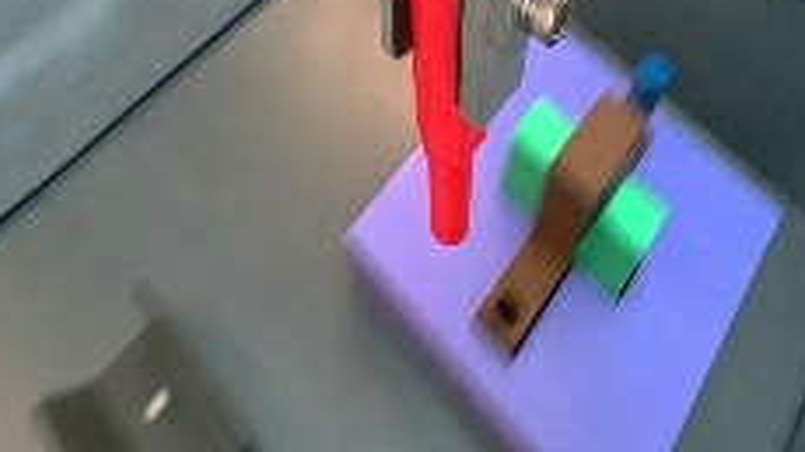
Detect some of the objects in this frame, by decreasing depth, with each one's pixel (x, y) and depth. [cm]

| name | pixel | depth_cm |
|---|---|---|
| green block | [614, 247] | 34.7 |
| brown bracket | [593, 162] | 32.2 |

